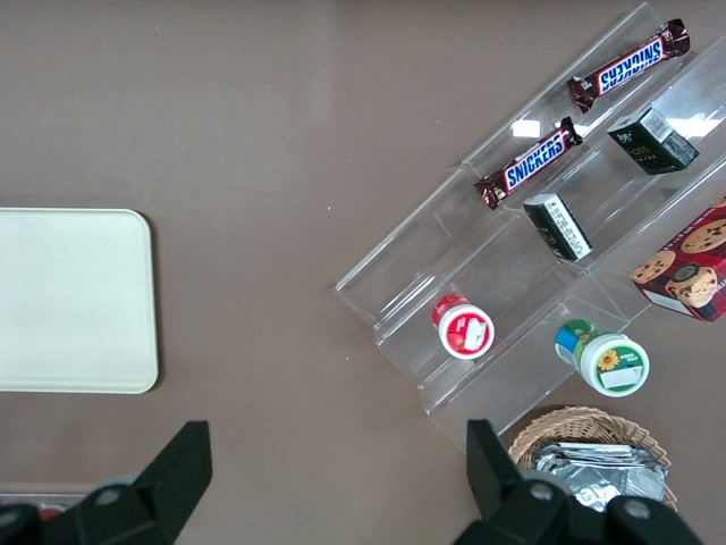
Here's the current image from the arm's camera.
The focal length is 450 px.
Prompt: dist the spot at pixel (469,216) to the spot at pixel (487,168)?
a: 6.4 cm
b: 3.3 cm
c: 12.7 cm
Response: a

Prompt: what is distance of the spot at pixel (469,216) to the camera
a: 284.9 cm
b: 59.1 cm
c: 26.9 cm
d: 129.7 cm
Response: b

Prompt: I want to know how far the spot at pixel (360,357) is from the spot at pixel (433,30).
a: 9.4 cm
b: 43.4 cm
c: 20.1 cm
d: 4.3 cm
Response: b

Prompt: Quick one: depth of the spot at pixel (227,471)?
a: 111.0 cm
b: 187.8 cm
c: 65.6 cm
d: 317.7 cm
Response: c

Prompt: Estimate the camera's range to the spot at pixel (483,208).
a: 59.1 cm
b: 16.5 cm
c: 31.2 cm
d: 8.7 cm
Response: a

